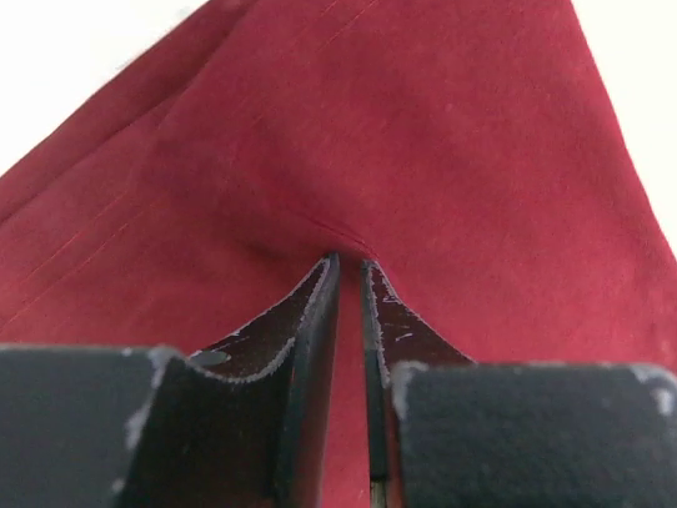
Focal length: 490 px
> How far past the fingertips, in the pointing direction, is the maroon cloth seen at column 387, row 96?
Roughly 3.8 centimeters.
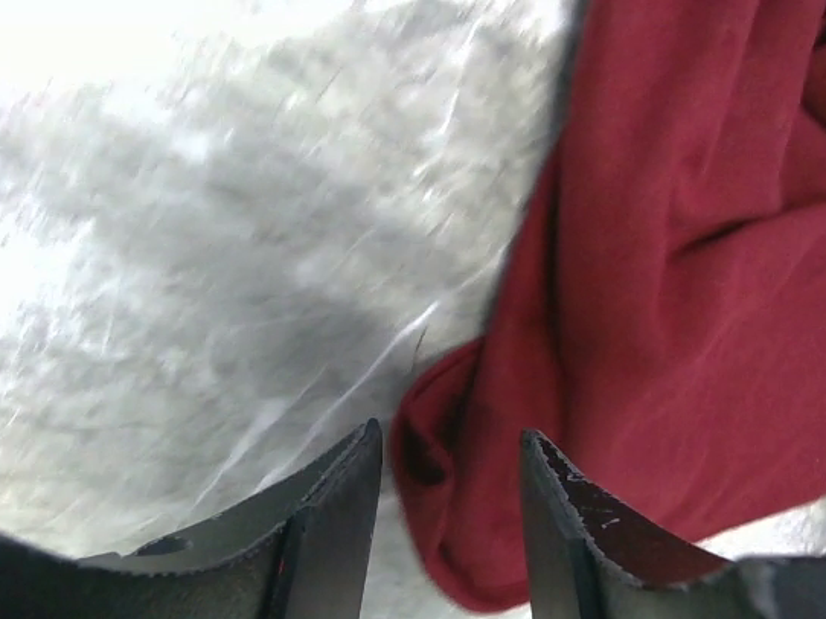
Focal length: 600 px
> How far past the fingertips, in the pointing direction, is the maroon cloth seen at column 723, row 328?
Roughly 5.4 centimeters.
